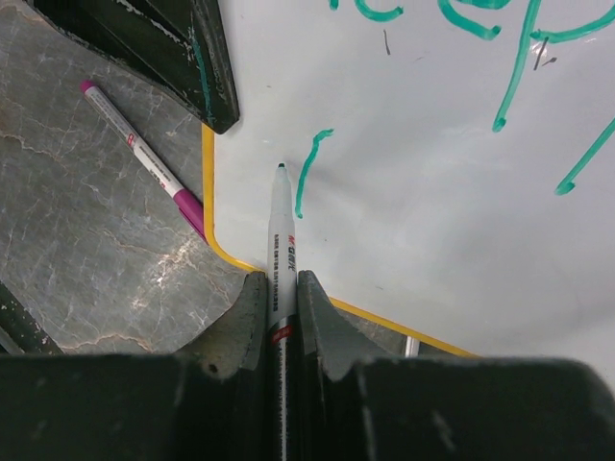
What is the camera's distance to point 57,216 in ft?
0.906

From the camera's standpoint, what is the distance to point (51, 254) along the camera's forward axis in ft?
0.907

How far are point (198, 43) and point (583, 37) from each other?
0.117 m

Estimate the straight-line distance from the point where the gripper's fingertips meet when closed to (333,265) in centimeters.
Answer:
5.9

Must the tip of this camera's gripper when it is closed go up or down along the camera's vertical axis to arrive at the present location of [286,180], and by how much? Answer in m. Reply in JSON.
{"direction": "up", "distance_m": 0.038}

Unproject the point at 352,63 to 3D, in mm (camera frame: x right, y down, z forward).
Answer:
(14, -54, 136)

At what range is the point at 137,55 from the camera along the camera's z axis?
5.86 inches

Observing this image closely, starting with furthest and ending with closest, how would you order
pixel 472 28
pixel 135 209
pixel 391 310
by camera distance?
pixel 135 209 > pixel 391 310 > pixel 472 28

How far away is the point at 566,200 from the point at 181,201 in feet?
0.669

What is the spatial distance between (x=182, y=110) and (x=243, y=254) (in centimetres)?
11.4

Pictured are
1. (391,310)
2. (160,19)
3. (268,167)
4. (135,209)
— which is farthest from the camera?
(135,209)

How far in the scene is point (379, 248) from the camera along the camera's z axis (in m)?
0.188

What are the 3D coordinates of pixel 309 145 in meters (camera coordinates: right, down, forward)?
(0.001, -0.033, 0.164)

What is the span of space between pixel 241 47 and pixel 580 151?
0.116m

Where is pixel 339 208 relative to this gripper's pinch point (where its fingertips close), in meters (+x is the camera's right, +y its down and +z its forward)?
(0.022, -0.027, 0.031)

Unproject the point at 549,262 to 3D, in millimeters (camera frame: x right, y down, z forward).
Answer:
(94, 13, 165)

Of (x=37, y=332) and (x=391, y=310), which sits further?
(x=37, y=332)

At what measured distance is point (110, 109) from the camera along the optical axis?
26.5 cm

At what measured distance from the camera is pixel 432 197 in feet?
0.531

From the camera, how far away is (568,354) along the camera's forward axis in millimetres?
199

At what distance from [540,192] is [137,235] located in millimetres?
231

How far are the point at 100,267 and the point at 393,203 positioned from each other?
0.207m

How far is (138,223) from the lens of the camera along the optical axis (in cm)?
27.2

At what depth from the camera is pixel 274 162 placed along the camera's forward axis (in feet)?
0.575

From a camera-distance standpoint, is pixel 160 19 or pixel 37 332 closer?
pixel 160 19

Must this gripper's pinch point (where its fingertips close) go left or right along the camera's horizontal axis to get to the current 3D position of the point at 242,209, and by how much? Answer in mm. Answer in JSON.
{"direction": "left", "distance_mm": 24}

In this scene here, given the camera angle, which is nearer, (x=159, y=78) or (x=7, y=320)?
(x=159, y=78)
